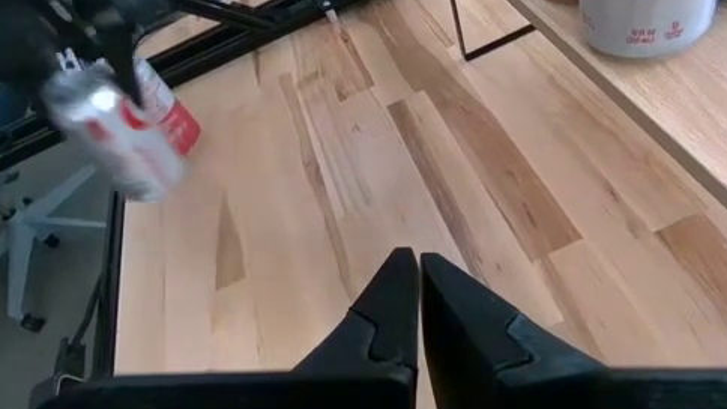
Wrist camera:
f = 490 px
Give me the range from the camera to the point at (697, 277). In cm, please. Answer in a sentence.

The z-distance from the camera to the point at (697, 277) is 32.2 cm.

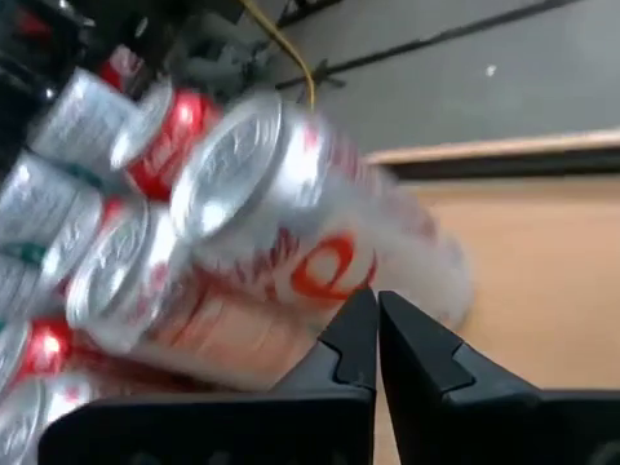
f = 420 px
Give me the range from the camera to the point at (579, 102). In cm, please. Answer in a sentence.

The z-distance from the camera to the point at (579, 102) is 126.8 cm.

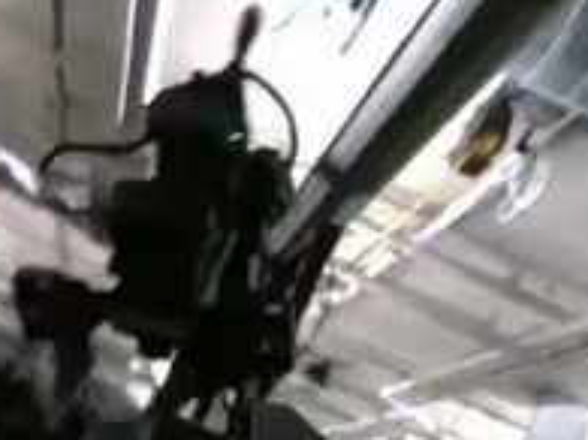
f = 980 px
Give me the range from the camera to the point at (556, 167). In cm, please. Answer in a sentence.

The z-distance from the camera to the point at (556, 167) is 419.8 cm.

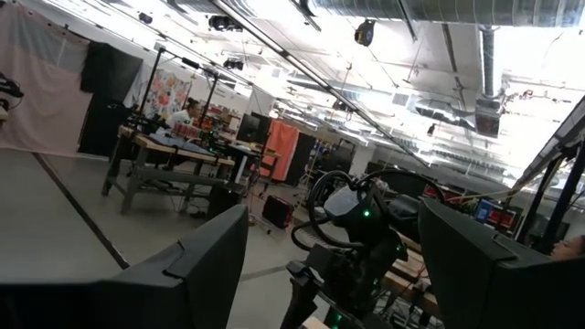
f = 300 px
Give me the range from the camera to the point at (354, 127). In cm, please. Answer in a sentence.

The z-distance from the camera to the point at (354, 127) is 583.5 cm.

